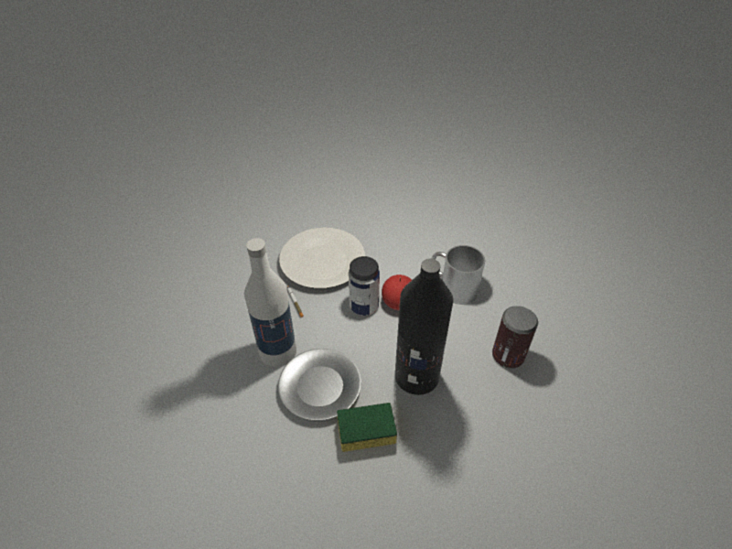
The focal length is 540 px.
<question>What depth would a depth sensor at the camera report for the spot at (308, 264), in m?</question>
<answer>1.257</answer>
<question>If you measured straight from the spot at (661, 119) to the spot at (308, 264) with a ruler, what would you get, in m?</question>
<answer>1.252</answer>
<question>Ranking the plate located at (319, 257) and the bottle located at (269, 309) by distance from the camera, which comes out farther?</question>
<answer>plate</answer>
<question>Estimate the distance between the camera and the mug located at (459, 280). [m]</question>
<answer>1.125</answer>
